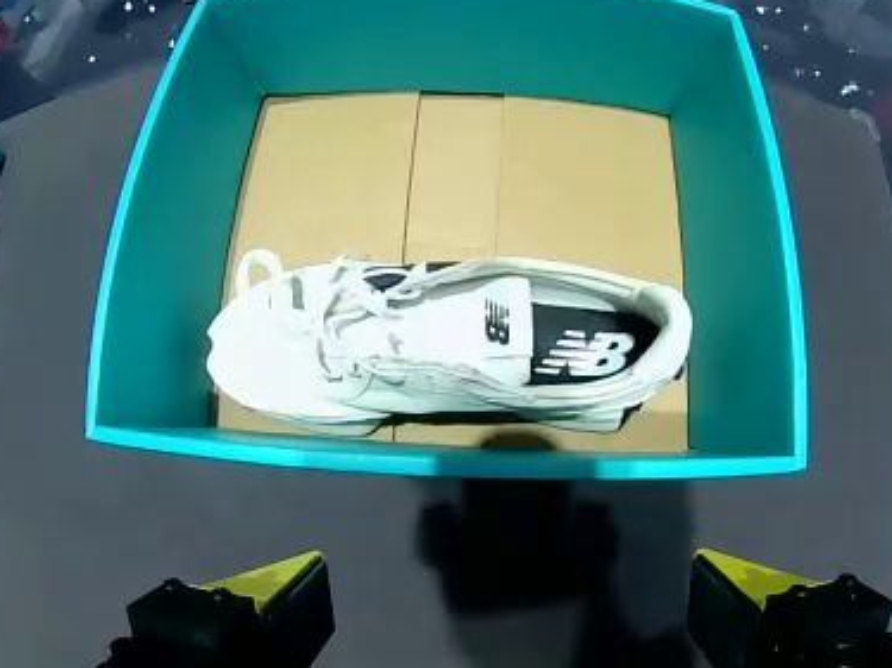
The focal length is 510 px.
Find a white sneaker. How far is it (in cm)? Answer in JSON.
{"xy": [343, 345], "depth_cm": 25.8}
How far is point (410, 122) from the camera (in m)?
0.361
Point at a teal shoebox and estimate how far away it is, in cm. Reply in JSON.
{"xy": [386, 29], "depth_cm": 28.6}
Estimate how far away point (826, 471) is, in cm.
36.7
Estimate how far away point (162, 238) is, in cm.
24.9
